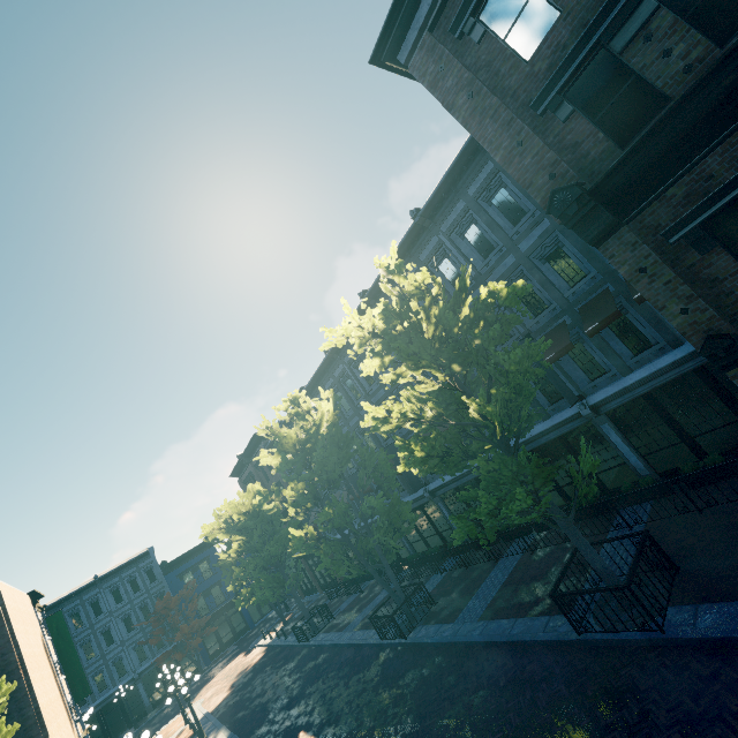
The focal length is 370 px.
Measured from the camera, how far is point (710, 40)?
6.41 m

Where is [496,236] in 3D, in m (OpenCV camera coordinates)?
(4.80, -4.97, 13.90)

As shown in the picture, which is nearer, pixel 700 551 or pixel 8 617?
pixel 700 551

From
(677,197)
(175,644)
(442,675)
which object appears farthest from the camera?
(175,644)

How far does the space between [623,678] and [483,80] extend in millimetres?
13455

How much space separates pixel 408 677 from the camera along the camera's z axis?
12.2 m

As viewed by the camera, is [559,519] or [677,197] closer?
[677,197]

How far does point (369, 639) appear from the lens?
16.8 metres

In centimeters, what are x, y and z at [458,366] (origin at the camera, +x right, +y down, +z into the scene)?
(221, -7, 914)

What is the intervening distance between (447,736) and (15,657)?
749 inches

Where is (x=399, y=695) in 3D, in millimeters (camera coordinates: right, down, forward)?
(958, 10251, 11570)

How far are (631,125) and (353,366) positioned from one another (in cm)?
1664

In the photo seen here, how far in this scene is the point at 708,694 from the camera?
237 inches

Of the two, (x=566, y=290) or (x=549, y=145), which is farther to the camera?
(x=566, y=290)

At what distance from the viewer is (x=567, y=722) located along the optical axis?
23.5ft

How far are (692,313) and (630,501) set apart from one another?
816cm

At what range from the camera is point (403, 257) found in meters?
17.1

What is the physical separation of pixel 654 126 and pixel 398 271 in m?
5.27

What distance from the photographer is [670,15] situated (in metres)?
6.61

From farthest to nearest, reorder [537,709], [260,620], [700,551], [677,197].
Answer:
[260,620] > [700,551] > [537,709] > [677,197]

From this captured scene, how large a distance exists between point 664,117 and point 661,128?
0.67 feet

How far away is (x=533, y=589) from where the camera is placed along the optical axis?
11961 millimetres

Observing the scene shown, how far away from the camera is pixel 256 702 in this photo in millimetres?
19234
